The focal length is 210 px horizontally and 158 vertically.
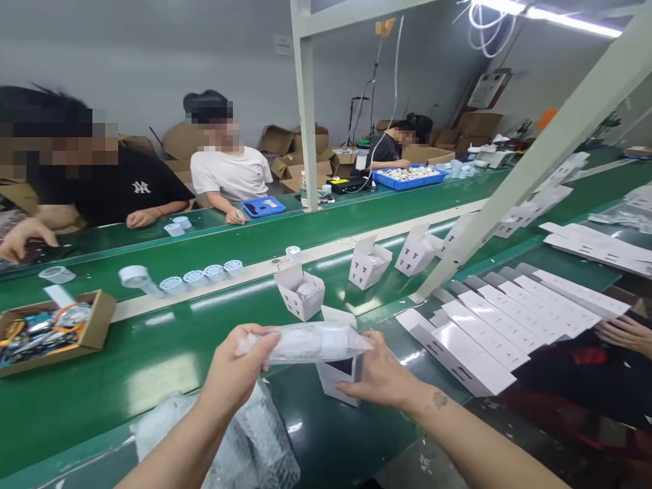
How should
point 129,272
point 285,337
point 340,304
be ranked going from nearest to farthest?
point 285,337
point 129,272
point 340,304

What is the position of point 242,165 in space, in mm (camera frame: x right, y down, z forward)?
(-439, -556, 1139)

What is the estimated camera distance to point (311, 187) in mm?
990

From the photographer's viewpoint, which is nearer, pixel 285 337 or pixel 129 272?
pixel 285 337

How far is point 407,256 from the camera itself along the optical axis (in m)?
0.70

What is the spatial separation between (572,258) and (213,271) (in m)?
1.38

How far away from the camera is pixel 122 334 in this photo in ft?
2.02

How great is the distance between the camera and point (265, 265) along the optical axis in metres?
0.77

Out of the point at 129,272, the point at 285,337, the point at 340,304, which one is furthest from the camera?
the point at 340,304

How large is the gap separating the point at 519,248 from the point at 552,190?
390 millimetres

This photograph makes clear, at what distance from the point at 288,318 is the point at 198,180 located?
1.01 m

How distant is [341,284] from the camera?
83.6 cm

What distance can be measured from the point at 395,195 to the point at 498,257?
789 millimetres

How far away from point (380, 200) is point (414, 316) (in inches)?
42.57

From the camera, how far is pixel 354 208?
1.54 meters

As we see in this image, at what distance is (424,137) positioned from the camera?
149.6 centimetres

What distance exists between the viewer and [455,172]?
156.3cm

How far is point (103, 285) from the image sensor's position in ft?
2.38

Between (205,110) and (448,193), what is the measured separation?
1.55 meters

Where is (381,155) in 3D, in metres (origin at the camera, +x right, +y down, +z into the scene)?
(0.391, -0.824, 1.498)

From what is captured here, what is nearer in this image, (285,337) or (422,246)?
(285,337)

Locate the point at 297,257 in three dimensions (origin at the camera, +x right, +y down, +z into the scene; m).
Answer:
(-0.103, 0.063, 0.780)
